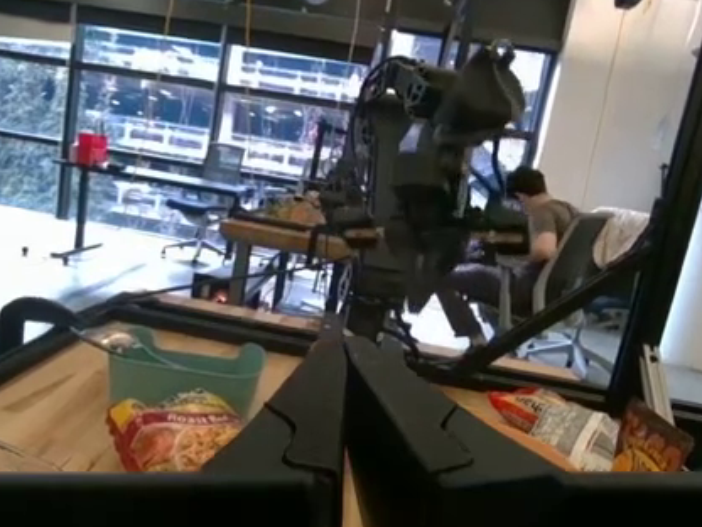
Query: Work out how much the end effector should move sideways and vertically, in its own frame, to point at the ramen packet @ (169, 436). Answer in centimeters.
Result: left 11.0 centimeters and down 20.8 centimeters
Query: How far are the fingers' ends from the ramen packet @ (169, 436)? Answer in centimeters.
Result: 34.5 centimeters
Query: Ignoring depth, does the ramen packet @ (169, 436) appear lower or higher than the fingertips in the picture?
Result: lower
